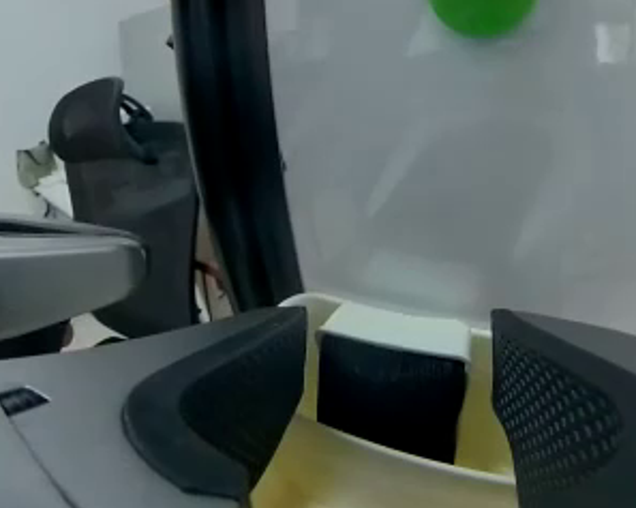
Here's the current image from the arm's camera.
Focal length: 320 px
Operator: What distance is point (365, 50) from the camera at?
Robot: About 0.093 metres
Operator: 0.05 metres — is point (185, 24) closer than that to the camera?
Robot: No
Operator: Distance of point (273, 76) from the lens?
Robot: About 0.118 metres
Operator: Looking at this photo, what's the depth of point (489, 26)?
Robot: About 0.068 metres
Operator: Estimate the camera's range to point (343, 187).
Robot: About 0.128 metres
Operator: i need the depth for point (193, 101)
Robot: About 0.128 metres
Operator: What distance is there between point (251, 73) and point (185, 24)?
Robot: About 0.035 metres
